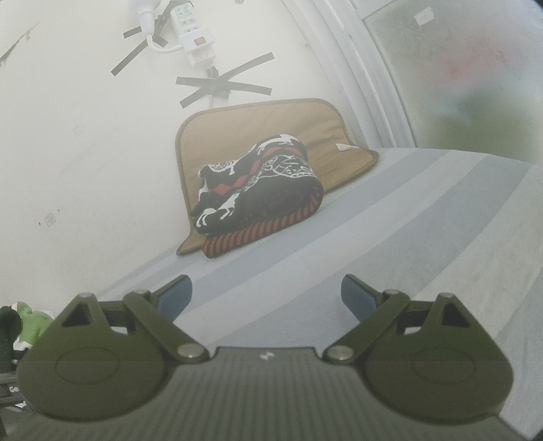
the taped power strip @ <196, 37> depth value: 356 mm
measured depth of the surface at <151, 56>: 384 mm
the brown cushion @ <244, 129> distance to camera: 421 mm
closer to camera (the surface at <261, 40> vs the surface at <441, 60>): the surface at <441, 60>
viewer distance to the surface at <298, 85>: 458 mm
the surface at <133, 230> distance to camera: 437 mm
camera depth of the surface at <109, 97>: 381 mm
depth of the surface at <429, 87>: 340 mm
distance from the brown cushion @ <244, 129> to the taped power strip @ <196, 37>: 216 mm
